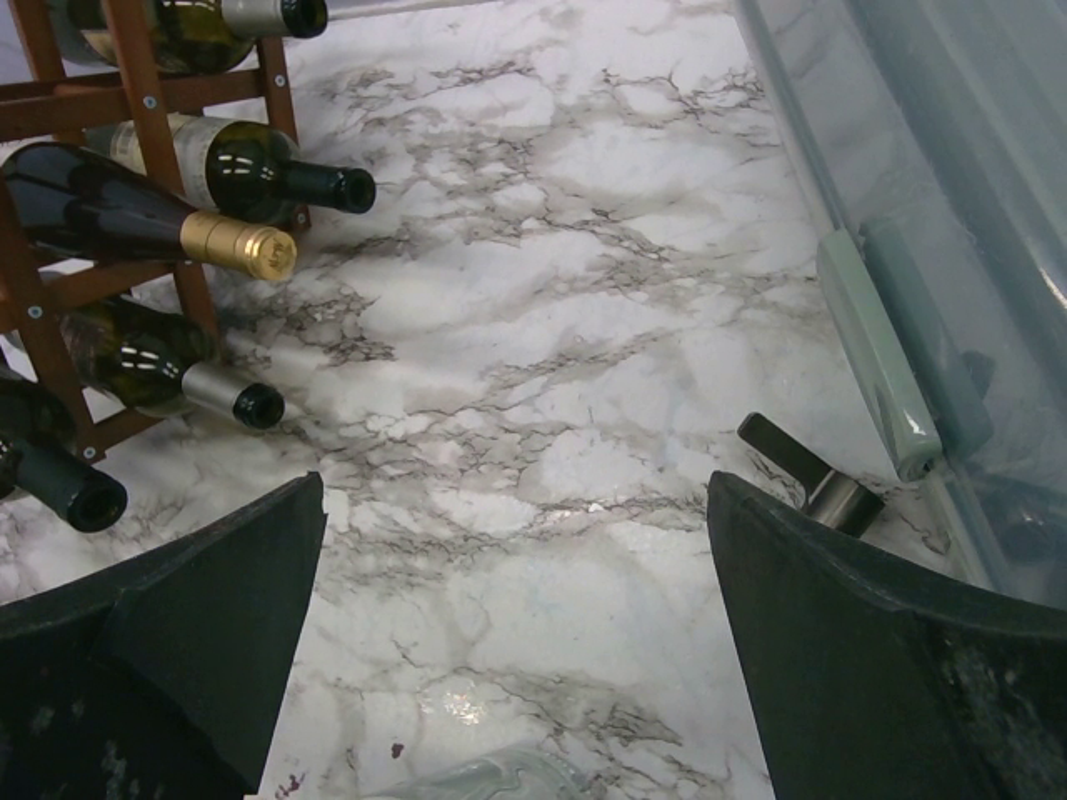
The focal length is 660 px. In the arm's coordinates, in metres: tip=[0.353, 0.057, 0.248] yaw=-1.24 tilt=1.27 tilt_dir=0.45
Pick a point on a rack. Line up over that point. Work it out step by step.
Rack: at (154, 94)
Spot straight below the gripper: (695, 587)
Offset right in the picture ≈ -0.290 m
Offset up in the picture ≈ 0.311 m
Picture right, in the arm's axes = (cos(yaw), sin(yaw)) = (cos(-1.24), sin(-1.24)) = (0.325, -0.946)
Picture up, in the arm's axes = (-sin(yaw), cos(yaw)) = (0.946, 0.325)
Move = offset right * picture right + offset up * picture up = -0.290 * (0.325, -0.946) + 0.311 * (0.946, 0.325) = (0.200, 0.375) m
Goal = tip + move = (0.353, 0.057) + (0.200, 0.375) = (0.553, 0.432) m
Distance to move = sqrt(0.200^2 + 0.375^2) = 0.425 m
Lined up before the move (within 0.02 m)? 0.425 >= 0.02, so no
